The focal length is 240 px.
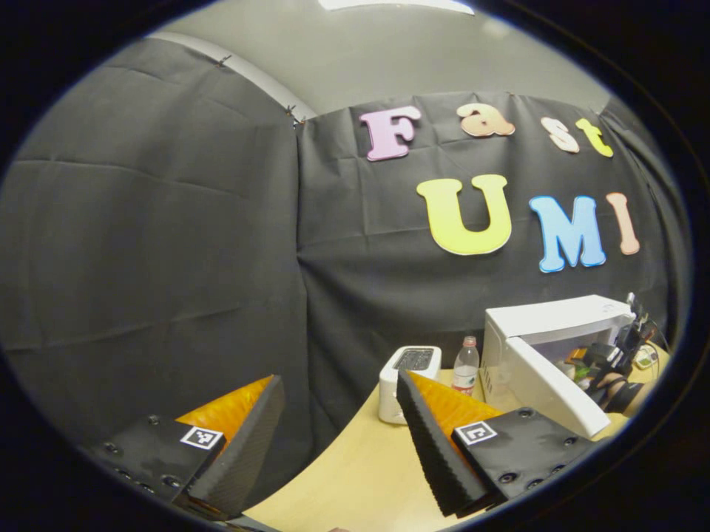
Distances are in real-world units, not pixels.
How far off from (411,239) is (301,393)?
2.563 ft

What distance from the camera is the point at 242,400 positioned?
0.098 m

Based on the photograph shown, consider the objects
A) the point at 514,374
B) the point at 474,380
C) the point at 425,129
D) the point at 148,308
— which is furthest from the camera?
the point at 425,129

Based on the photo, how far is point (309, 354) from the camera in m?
0.937

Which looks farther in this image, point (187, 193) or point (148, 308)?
point (187, 193)

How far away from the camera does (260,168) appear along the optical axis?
801 mm

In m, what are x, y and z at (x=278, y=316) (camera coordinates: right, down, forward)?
(-0.264, 0.200, 0.771)

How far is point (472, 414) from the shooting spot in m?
0.082

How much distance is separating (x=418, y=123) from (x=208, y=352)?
1278 millimetres

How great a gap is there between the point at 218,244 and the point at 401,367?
0.616 meters

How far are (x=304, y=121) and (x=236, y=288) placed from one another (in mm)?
1135

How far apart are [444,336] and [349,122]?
1193 millimetres

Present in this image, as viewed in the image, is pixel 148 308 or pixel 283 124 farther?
pixel 283 124

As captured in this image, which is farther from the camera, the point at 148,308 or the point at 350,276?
the point at 350,276

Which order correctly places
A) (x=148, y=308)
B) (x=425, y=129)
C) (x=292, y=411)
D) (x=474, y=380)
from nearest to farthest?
1. (x=148, y=308)
2. (x=474, y=380)
3. (x=292, y=411)
4. (x=425, y=129)

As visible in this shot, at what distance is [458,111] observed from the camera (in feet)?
2.627

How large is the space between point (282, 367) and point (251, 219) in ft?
1.961

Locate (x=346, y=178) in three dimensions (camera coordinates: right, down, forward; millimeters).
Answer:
(-31, -428, 954)

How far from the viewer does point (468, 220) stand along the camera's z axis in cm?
77.2

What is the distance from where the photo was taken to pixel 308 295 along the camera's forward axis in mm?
940

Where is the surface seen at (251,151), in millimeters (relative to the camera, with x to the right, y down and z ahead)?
(-394, -511, 758)

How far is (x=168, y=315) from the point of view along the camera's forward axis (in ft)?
1.399
